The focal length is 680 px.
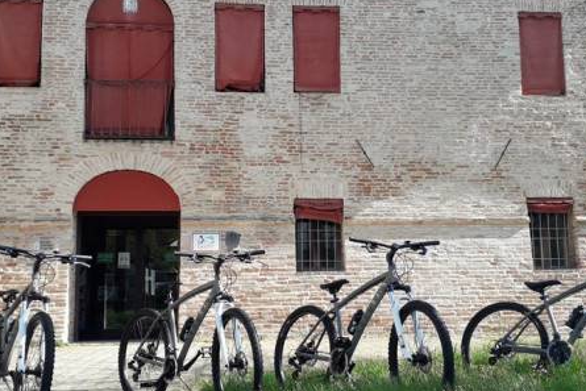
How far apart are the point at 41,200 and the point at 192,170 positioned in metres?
2.51

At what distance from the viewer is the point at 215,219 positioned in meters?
11.5

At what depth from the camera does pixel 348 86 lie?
40.0ft

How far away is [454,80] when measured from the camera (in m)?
12.4

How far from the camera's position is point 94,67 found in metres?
11.9

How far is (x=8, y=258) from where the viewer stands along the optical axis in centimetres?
1116

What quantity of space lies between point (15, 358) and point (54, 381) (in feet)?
8.82

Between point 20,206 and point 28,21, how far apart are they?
3208 mm

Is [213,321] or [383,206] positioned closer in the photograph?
[213,321]

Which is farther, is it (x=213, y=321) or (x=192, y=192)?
(x=192, y=192)

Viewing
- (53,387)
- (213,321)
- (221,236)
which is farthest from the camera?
(221,236)

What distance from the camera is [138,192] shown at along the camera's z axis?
38.1 ft

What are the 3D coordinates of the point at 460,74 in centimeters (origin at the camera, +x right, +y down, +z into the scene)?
(307, -222, 1246)

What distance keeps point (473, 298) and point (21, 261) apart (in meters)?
7.65

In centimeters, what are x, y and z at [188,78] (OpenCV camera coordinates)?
(-181, -204, 1190)

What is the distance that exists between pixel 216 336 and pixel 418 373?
4.80 ft

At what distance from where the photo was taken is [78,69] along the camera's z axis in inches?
461

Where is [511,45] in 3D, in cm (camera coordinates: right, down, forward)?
(409, -281, 1268)

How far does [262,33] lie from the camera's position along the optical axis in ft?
40.2

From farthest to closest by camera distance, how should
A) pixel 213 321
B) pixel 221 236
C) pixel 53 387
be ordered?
pixel 221 236, pixel 53 387, pixel 213 321

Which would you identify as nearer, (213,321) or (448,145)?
(213,321)

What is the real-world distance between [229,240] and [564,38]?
827cm

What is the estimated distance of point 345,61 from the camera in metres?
12.3
